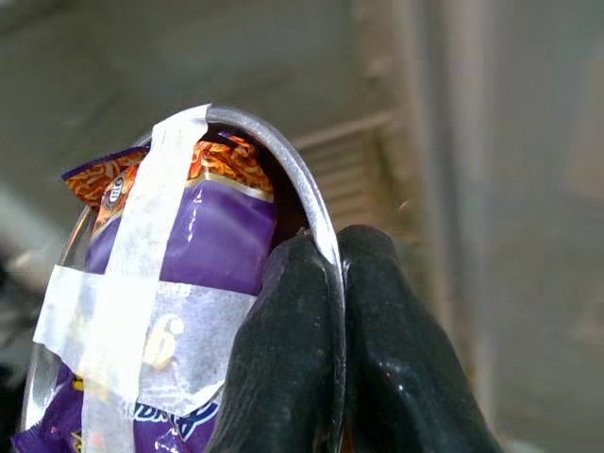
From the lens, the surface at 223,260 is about 10.8 cm away.
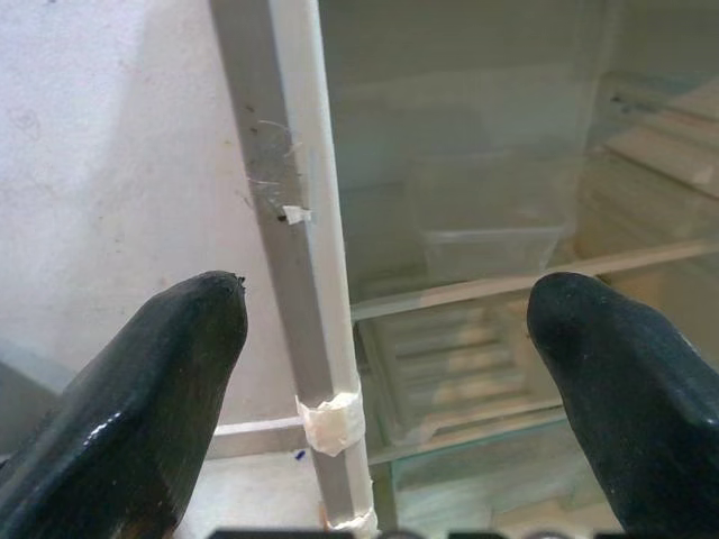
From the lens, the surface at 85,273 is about 65.6 cm away.
